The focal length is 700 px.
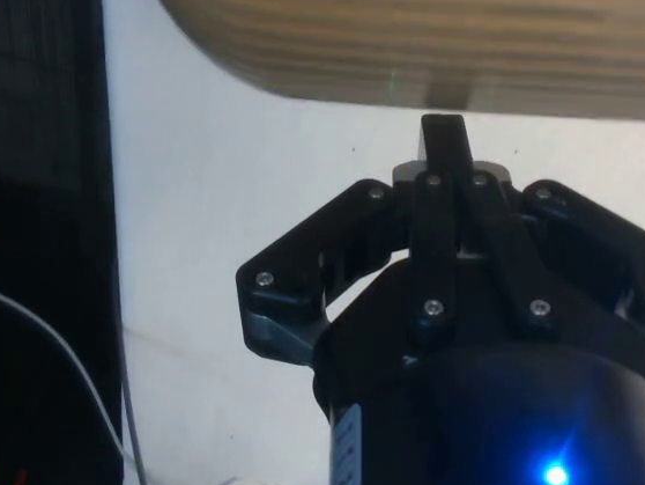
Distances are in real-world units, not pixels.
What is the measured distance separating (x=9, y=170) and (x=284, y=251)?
4.945 feet

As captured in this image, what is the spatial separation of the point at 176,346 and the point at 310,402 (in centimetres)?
14.7

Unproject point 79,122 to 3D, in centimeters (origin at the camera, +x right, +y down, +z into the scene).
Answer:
(-47.7, -23.6, 140.4)

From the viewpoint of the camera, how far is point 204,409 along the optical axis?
74.9 centimetres

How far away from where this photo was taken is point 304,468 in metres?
0.796

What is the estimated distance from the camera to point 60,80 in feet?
4.431

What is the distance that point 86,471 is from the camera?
1118 mm

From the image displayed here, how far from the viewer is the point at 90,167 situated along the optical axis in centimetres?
147.5

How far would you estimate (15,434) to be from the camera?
1.155m

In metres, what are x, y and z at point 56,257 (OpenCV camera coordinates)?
(-0.618, 0.035, 1.656)

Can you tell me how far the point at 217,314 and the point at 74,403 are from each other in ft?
2.176

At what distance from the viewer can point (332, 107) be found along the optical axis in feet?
1.623

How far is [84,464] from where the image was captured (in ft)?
3.692

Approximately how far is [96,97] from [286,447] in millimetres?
861

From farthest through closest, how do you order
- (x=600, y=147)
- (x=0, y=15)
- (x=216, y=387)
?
(x=0, y=15)
(x=216, y=387)
(x=600, y=147)

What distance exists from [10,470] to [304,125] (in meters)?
0.887

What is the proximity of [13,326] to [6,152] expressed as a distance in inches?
15.27

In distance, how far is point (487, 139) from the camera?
49.6cm

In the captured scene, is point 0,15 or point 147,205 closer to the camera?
point 147,205

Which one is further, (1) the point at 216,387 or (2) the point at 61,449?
(2) the point at 61,449

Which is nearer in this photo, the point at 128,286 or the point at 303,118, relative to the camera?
the point at 303,118

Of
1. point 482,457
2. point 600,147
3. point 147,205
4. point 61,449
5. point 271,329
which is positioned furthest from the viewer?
point 61,449

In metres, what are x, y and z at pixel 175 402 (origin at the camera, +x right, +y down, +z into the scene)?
(-0.155, 0.168, 0.746)
